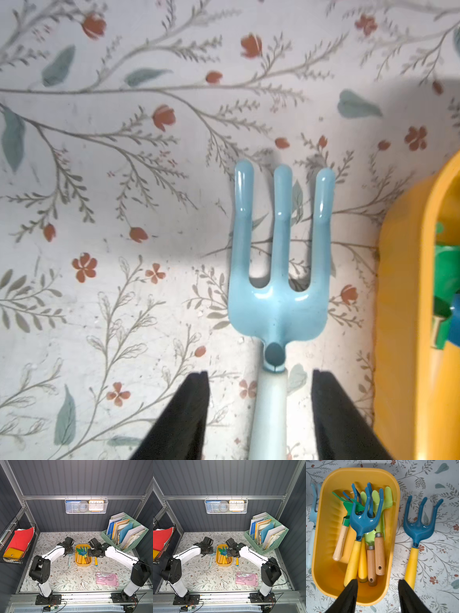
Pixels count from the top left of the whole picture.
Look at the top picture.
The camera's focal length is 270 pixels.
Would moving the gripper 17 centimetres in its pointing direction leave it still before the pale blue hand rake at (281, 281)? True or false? False
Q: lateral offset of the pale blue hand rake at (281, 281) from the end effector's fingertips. Right 1.6 centimetres
